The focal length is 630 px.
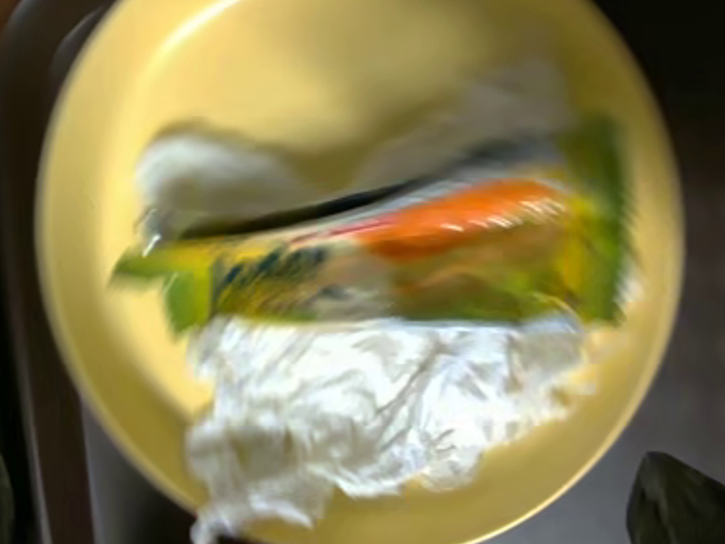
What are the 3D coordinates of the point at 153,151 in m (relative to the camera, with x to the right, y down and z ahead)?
(-0.069, -0.040, 0.202)

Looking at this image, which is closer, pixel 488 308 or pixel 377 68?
pixel 488 308

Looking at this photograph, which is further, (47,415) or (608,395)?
(47,415)

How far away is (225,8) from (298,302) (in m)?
0.092

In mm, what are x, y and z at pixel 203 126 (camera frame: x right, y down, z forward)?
(-51, -47, 199)

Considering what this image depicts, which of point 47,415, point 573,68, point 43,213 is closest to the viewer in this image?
point 573,68

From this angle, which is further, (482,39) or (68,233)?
(68,233)

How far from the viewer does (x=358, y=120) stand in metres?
0.188

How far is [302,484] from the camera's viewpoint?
0.656ft

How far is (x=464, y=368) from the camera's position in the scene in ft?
0.608

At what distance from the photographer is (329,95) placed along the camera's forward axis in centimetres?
18.9

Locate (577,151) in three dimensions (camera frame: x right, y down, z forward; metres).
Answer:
(0.049, -0.028, 0.150)

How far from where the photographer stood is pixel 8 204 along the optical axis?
221mm

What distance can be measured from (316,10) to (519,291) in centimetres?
10.0

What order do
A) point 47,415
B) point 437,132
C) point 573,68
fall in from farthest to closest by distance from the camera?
point 47,415 → point 437,132 → point 573,68

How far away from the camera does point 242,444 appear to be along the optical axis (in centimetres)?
20.8

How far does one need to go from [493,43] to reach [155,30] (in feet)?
0.333

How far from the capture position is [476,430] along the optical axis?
190 millimetres

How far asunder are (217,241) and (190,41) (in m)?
0.067

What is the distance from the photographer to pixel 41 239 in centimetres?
20.0

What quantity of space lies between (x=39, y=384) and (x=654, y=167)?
0.704ft

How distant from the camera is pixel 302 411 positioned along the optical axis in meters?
0.205

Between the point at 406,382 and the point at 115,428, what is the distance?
98 mm
